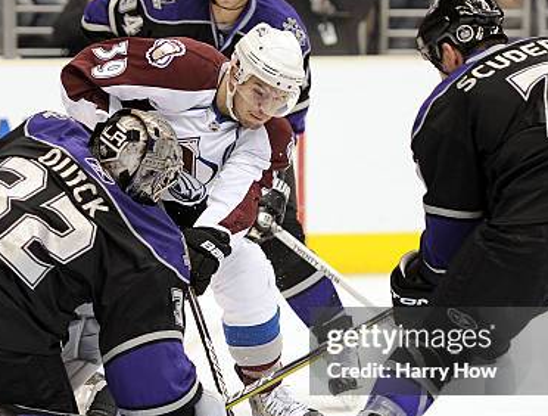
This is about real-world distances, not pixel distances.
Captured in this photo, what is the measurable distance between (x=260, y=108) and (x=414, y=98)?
5.35m

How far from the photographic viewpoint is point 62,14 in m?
12.1

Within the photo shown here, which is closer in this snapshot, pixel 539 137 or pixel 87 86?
pixel 539 137

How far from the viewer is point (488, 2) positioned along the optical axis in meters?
6.33

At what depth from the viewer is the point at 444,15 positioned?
6274 mm

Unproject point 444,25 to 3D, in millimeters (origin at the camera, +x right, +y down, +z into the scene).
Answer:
(314, -336, 6266)

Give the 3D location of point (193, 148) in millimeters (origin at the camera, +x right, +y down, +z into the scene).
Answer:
(-168, -125, 7078)

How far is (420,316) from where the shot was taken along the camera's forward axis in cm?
622

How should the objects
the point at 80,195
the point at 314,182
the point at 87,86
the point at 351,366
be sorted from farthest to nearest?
the point at 314,182
the point at 351,366
the point at 87,86
the point at 80,195

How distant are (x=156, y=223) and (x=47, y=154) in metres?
0.24

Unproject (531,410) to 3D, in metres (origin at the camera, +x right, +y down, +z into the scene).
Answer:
(0.63, 0.49, 8.26)

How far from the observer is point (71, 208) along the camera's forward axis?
5.81 m

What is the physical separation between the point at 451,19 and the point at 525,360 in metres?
3.36

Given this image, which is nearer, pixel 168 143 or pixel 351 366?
pixel 168 143

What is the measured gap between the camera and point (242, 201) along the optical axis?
6.94m

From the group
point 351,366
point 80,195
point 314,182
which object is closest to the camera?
point 80,195

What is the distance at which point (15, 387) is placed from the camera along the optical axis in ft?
19.5

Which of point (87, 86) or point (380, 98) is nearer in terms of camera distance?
point (87, 86)

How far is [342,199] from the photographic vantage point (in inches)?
474

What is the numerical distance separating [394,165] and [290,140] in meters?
4.24

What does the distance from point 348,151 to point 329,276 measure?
329 centimetres

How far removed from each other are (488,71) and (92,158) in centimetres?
71

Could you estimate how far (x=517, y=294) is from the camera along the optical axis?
5915mm
